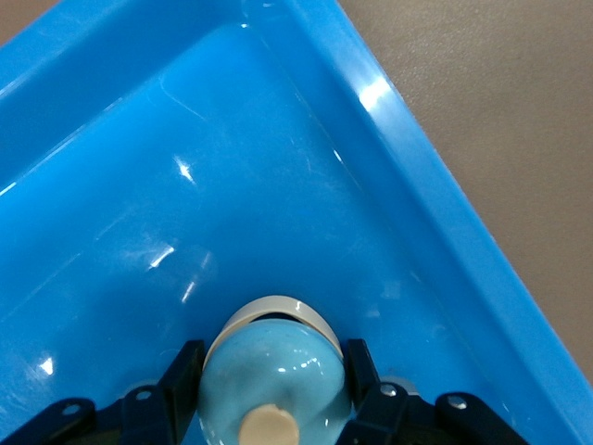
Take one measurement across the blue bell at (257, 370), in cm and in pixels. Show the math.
Actual span: about 5.2 cm
Edges: (203, 370), (345, 370)
Apparent span = 345 - 203 = 142 px
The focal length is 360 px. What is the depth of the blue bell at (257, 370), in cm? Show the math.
Depth = focal length * actual span / apparent span = 360 * 5.2 / 142 = 13.2 cm
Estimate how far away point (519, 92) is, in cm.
14.9
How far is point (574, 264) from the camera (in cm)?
15.2
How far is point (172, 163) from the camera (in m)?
0.15
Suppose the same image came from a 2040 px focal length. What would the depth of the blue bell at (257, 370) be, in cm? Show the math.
Depth = focal length * actual span / apparent span = 2040 * 5.2 / 142 = 74.7 cm
